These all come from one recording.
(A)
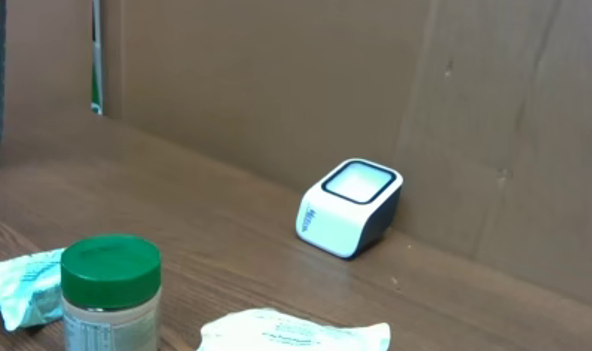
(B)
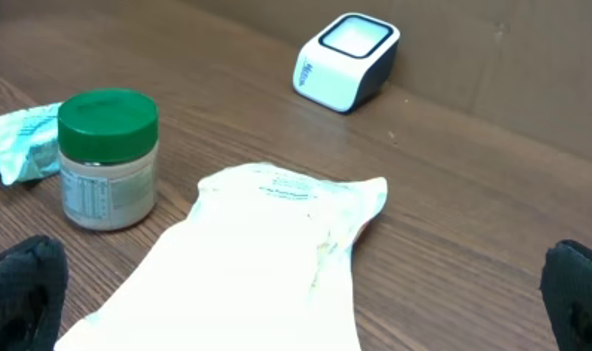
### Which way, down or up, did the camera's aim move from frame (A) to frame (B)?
down

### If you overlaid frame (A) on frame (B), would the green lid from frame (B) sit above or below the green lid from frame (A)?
above

